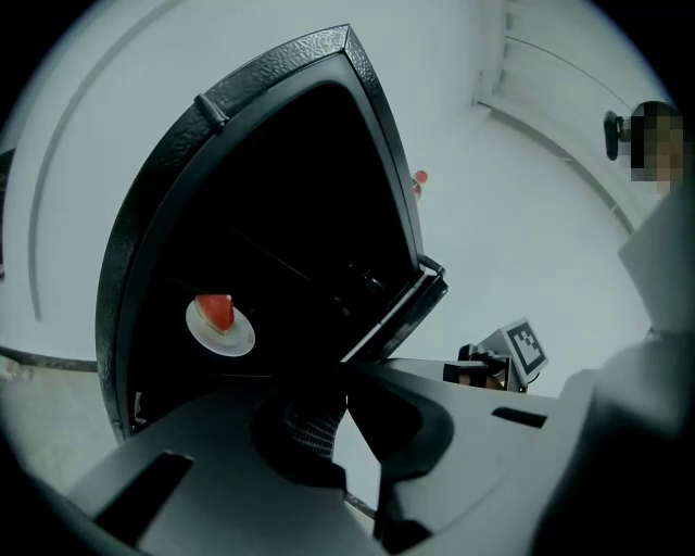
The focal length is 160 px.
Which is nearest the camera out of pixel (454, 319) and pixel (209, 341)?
pixel (209, 341)
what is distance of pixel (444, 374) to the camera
129 mm
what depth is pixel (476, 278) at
556 mm
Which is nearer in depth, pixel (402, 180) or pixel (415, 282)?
pixel (402, 180)
